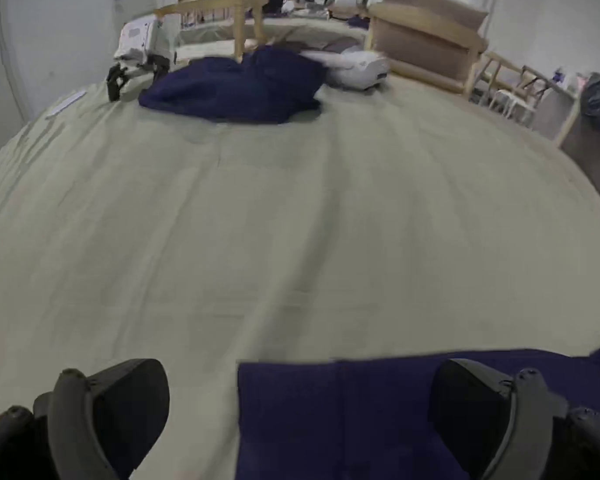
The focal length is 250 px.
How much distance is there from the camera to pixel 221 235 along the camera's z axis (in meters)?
0.184

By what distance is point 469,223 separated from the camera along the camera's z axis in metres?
0.215

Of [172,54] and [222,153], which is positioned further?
[172,54]

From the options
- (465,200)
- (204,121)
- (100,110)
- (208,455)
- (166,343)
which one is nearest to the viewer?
(208,455)

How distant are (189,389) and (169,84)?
0.426 metres

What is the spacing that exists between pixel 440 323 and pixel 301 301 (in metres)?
0.100

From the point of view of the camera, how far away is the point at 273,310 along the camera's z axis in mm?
149

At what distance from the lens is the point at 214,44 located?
903 mm

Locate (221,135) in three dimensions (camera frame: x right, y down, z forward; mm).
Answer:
(-96, -127, 276)

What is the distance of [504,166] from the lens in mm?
314

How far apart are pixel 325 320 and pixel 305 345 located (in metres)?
0.020

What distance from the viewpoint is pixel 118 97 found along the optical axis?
1.341ft

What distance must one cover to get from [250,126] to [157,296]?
23.5 cm

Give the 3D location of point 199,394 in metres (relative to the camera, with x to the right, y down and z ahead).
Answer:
(-0.057, 0.086, 0.115)

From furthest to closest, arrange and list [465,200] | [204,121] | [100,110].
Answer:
[100,110]
[204,121]
[465,200]

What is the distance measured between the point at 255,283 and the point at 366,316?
2.99 inches

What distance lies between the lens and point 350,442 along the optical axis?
0.102 meters

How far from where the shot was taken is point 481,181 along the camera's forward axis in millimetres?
269

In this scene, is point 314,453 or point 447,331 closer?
point 314,453

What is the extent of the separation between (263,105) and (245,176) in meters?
0.122

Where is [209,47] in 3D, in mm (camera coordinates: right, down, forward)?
(-406, -874, 858)

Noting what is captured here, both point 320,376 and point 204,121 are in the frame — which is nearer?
point 320,376

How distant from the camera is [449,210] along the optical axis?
0.730ft
